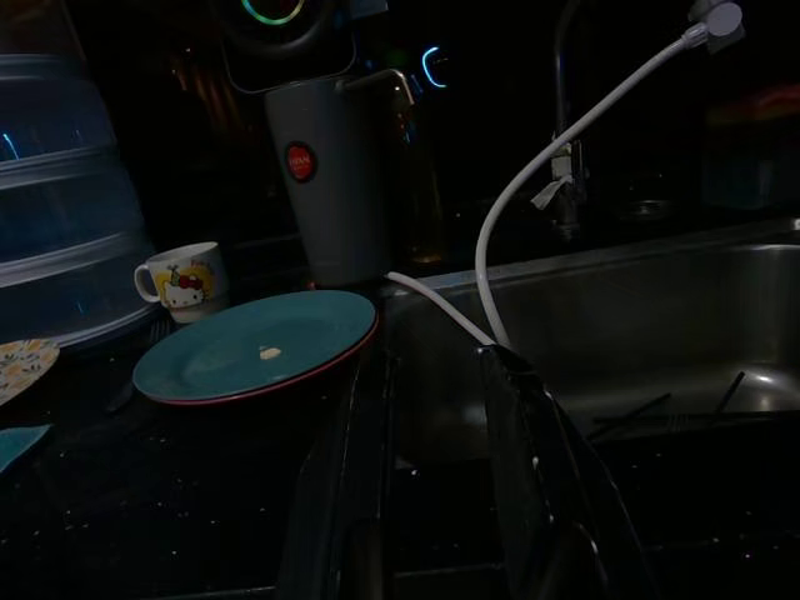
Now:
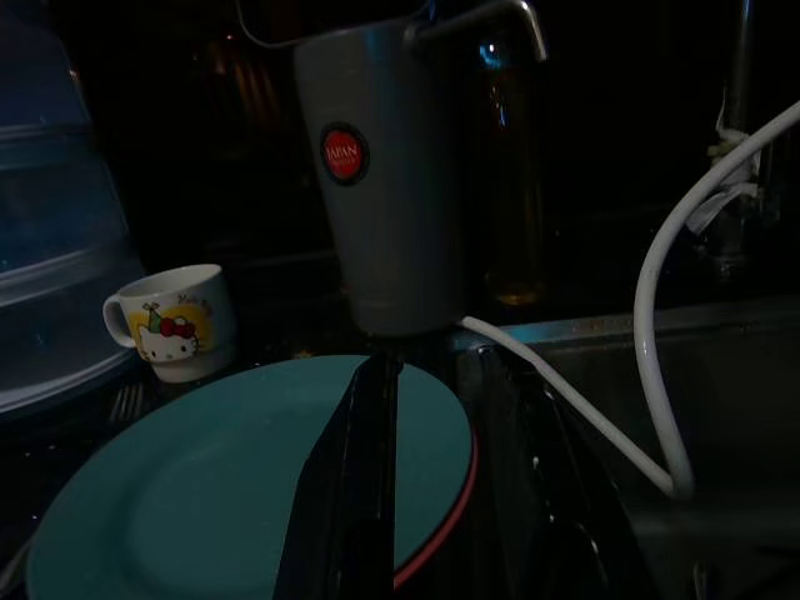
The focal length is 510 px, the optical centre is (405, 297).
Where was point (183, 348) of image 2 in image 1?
[194, 296]
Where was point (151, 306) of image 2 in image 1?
[173, 267]
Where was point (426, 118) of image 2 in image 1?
[354, 137]
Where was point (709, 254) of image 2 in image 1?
[557, 224]
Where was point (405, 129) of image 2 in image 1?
[340, 145]
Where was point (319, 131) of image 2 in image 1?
[283, 147]
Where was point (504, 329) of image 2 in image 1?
[418, 280]
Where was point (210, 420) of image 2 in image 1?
[220, 333]
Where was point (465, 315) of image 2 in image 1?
[390, 271]
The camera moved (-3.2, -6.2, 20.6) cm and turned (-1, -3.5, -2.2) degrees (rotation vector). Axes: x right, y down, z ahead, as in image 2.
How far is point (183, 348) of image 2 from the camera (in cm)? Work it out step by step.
Same point in image 1: (194, 296)
Lens distortion: small
With the camera's turn undone = (194, 296) rotated by (1, 3.5, 2.2) degrees = (230, 280)
Parallax in y = 280 - 348 = -68 px
Pixels from centre = 280 - 297 = -17 px
Depth = (focal length × move down - pixels from centre × move ahead) / parallax = (510 × (-6.2) - (-17) × 20.6) / (-68) = (-3162 - (-350.2)) / (-68) = -2811.8 / (-68) = 41.4 cm
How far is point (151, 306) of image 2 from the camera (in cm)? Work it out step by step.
Same point in image 1: (173, 267)
Lens distortion: small
With the camera's turn undone = (173, 267) rotated by (1, 3.5, 2.2) degrees = (211, 251)
Parallax in x = 211 - 151 = 60 px
Pixels from centre = 211 - 405 = -194 px
Depth = (focal length × move right - pixels from centre × move ahead) / parallax = (510 × (-3.2) - (-194) × 20.6) / 60 = (-1632 - (-3996.4)) / 60 = 2364.4 / 60 = 39.4 cm
